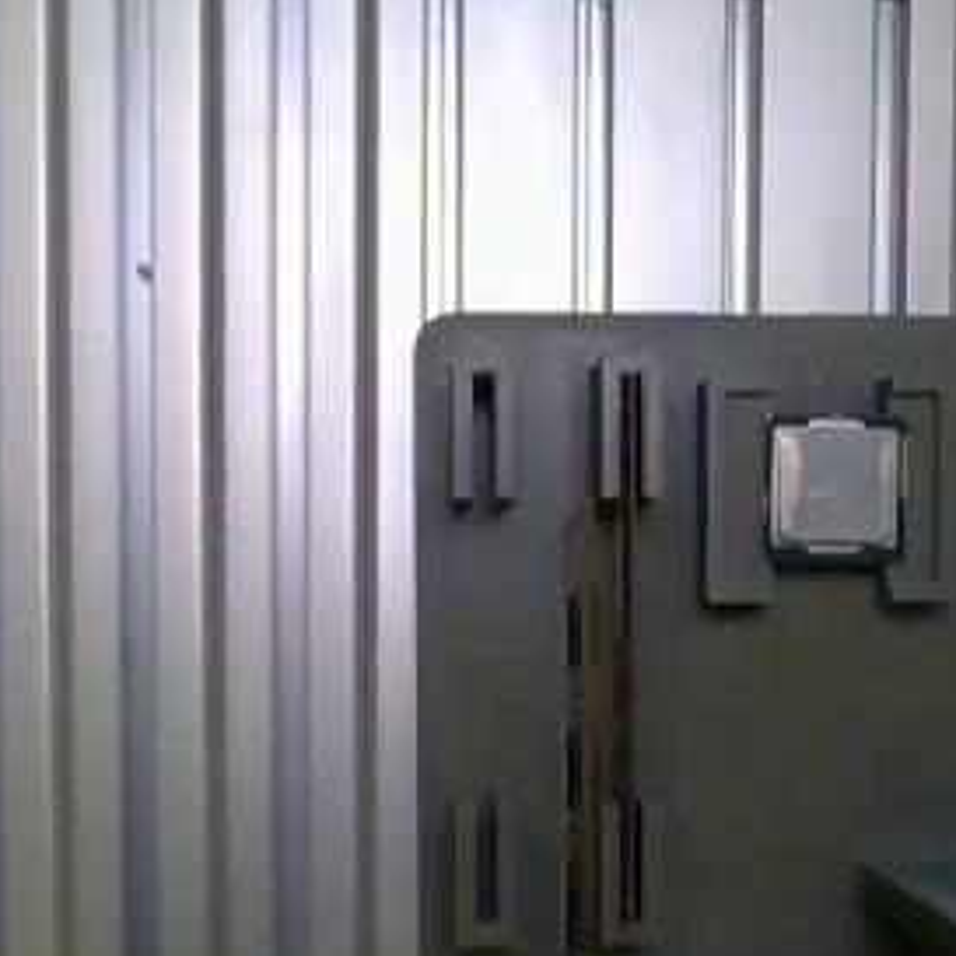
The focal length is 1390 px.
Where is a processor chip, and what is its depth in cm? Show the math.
Location: (835, 470)
Edges: (835, 418), (835, 562)
Span in the image = 562 - 418 = 144 px
True span: about 3.6 cm
Distance from the camera = focal length * true span / span in the image = 1390 * 3.6 / 144 = 34.8 cm
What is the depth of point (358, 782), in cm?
36.2
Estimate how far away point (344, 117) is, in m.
0.35
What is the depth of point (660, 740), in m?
0.36
